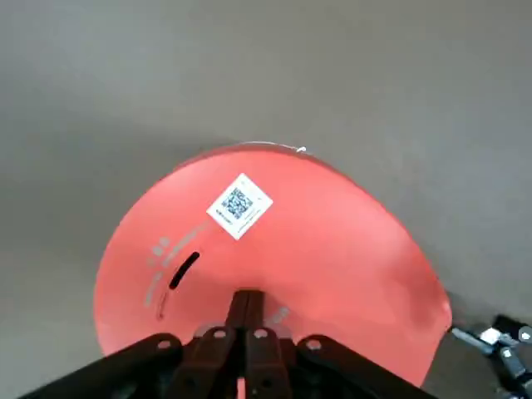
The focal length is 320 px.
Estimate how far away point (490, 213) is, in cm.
33.3
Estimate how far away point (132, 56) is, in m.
0.318
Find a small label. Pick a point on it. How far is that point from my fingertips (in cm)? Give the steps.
Where the fingertips would meet: at (250, 308), depth: about 15.6 cm
Small label: at (243, 203), depth: about 15.2 cm
Ahead = object depth - fingertip depth = 15.2 - 15.6 = -0.4 cm
Right of the fingertips: about -0.3 cm
Down from the fingertips: about -5.1 cm
Total distance = sqrt(ahead^2 + right^2 + down^2) = sqrt((-0.4)^2 + (-0.3)^2 + (-5.1)^2) = 5.1 cm
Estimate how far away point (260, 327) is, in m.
0.116
